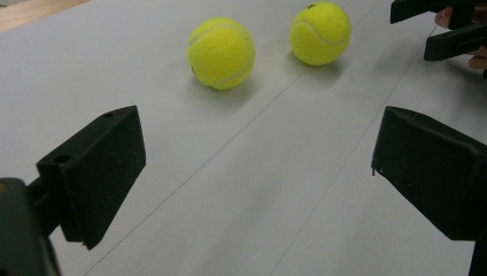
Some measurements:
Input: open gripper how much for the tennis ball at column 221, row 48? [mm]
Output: 62 mm
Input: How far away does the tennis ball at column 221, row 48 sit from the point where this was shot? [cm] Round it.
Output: 22 cm
